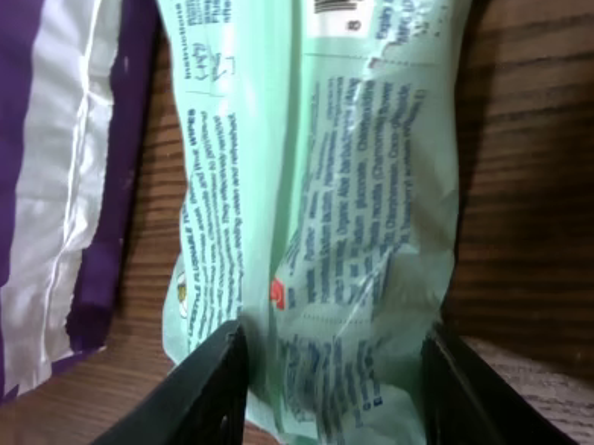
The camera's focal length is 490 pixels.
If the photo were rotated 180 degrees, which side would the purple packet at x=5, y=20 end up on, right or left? right
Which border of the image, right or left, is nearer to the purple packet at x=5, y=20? left
